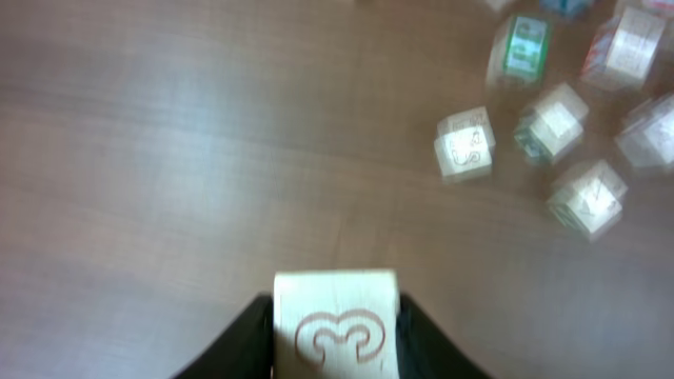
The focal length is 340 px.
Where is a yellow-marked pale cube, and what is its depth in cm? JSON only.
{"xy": [591, 188], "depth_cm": 24.6}
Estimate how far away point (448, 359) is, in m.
0.06
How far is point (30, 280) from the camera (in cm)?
28.7
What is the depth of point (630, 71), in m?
0.25
